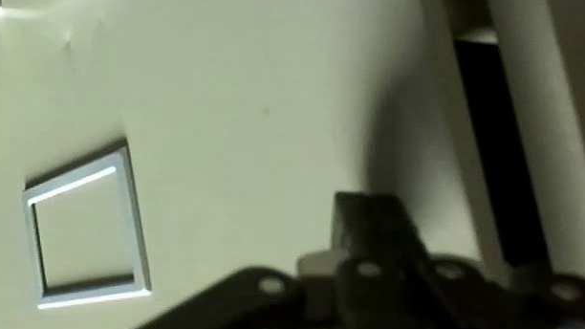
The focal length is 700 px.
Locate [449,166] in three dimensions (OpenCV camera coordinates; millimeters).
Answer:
(38, 1, 175)

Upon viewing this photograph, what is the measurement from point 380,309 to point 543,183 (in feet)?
0.26

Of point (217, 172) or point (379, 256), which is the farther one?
point (217, 172)

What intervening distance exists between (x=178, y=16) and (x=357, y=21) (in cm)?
7.8

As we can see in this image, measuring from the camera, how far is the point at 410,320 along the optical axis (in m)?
0.11

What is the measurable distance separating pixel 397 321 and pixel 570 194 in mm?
81

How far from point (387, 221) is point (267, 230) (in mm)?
74

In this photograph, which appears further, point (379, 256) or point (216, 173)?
point (216, 173)

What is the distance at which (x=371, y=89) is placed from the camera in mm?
190

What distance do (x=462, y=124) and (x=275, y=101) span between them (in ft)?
0.20

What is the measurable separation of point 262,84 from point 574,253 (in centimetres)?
10.0

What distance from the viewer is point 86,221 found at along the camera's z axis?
0.30 m

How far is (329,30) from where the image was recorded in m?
0.20

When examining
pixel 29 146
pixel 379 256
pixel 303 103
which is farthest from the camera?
pixel 29 146

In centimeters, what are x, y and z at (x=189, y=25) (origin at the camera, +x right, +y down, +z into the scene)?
(-3.6, -4.8, 24.0)

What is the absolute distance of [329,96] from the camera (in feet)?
0.66

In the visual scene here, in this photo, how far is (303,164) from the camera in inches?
8.20

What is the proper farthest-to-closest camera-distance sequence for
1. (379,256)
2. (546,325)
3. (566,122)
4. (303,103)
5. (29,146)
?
(29,146), (303,103), (566,122), (379,256), (546,325)

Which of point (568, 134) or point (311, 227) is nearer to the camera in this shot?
point (568, 134)

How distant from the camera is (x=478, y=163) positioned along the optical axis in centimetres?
17.6

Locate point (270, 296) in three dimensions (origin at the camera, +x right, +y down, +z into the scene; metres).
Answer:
(-0.004, 0.022, 0.116)

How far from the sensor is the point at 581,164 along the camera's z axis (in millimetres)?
166

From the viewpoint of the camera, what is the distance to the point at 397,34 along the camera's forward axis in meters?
0.18
